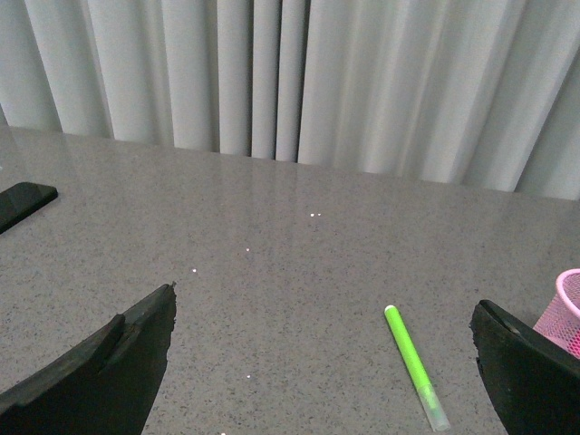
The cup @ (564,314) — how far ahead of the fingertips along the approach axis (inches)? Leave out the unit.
6.1
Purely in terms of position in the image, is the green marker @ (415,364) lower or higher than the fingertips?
lower
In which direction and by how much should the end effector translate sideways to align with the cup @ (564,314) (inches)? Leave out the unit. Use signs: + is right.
9.1
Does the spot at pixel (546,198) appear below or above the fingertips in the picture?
above
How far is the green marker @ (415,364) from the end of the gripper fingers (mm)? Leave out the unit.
273
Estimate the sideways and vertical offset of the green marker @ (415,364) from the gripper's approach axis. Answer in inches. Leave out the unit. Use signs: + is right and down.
(4.2, 8.2)
